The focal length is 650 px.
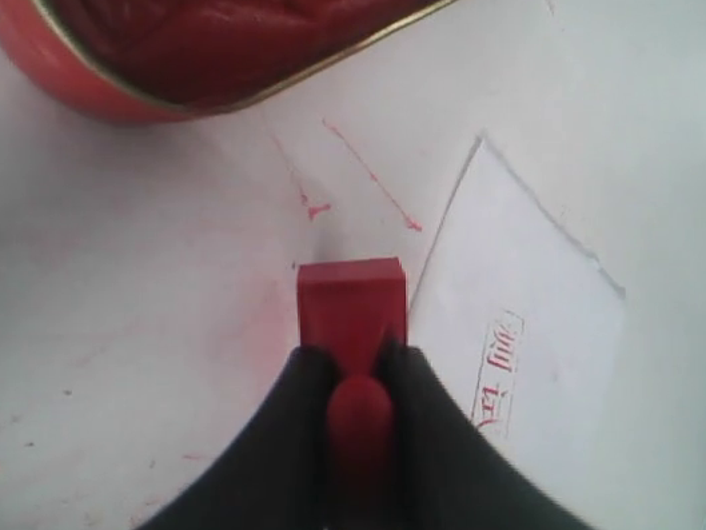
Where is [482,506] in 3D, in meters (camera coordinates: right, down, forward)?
(0.014, 0.025, 0.072)

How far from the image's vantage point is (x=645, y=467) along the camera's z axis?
0.883ft

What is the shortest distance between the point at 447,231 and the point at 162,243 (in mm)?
86

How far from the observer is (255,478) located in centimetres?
7.7

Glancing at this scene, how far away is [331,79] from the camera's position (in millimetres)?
152

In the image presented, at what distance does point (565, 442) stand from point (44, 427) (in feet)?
0.556

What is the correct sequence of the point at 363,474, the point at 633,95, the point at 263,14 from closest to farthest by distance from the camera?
1. the point at 363,474
2. the point at 263,14
3. the point at 633,95

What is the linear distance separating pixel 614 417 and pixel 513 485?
0.192 m

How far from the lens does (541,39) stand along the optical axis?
0.216 metres

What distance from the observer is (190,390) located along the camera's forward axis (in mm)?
128

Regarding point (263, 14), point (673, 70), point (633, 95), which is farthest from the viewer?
point (673, 70)

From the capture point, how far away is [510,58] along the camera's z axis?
20.4cm

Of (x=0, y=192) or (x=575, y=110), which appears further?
(x=575, y=110)

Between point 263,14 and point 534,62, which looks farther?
point 534,62

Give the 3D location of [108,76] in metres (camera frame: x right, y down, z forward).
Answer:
(-0.034, -0.026, 0.090)

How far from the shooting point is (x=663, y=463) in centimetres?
28.2

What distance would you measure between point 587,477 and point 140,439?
17.0 centimetres

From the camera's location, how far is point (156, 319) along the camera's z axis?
12.3cm

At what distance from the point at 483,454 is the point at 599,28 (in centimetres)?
21.0

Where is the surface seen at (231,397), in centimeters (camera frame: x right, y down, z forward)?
(-2.5, 2.7, 13.5)

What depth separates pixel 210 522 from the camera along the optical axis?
0.068 meters

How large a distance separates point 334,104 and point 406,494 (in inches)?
3.63
